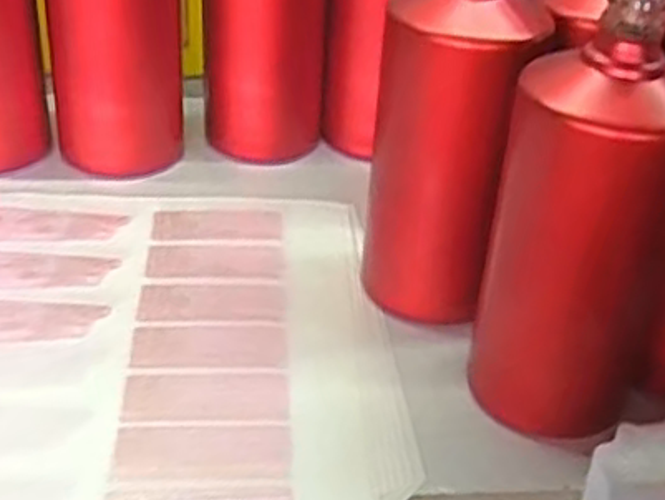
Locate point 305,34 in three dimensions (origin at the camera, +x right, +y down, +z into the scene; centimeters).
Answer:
(-1.7, -13.9, 62.2)

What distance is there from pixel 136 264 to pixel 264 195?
0.110 metres

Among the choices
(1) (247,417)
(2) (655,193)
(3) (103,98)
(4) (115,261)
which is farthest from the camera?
(3) (103,98)

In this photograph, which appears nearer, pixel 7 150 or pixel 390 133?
pixel 390 133

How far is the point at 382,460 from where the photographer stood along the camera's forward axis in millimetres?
438

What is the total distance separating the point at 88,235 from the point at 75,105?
0.328 feet

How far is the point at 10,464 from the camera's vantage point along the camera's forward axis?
0.428m

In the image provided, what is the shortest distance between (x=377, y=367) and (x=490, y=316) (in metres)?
0.070

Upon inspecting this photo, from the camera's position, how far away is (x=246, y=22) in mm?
624

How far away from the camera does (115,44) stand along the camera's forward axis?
59.3cm

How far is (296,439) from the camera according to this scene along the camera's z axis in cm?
44.6

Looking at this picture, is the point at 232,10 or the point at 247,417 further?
the point at 232,10

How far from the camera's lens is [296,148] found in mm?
670

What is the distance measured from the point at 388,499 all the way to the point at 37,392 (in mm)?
172

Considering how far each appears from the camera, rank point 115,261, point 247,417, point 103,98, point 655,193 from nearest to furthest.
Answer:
point 655,193
point 247,417
point 115,261
point 103,98

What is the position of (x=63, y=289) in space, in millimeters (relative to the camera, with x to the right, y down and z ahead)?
(-144, 21, 526)

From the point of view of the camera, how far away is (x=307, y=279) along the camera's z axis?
0.547 meters

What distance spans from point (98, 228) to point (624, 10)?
13.24 inches

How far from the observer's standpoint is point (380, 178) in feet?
1.660

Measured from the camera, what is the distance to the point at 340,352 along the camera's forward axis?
49.9 cm

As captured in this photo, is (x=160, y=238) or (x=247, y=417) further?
(x=160, y=238)

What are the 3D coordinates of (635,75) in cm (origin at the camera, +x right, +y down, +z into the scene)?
(12.1, -6.9, 37.7)

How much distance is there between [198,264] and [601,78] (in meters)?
0.265
